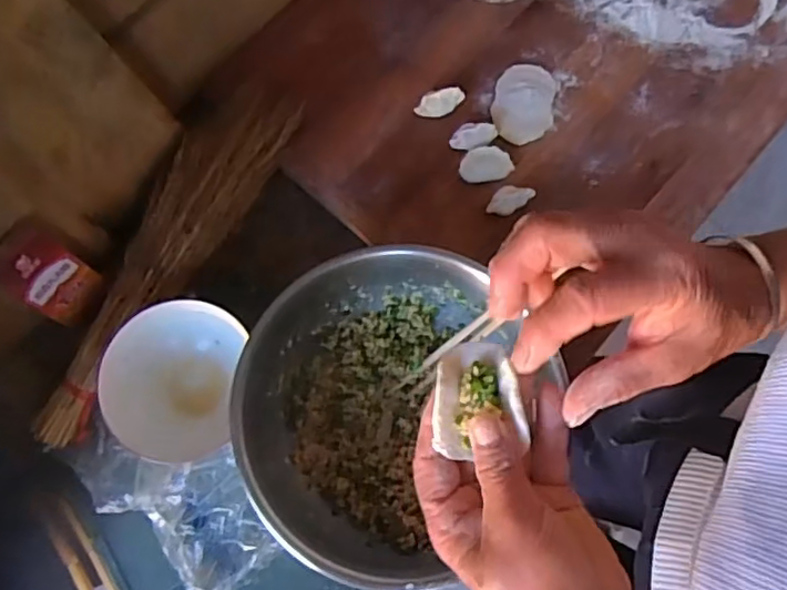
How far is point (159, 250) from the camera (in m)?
0.59
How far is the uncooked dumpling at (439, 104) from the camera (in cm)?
67.4
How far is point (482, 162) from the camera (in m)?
0.65
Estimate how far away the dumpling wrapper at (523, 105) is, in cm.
68.3
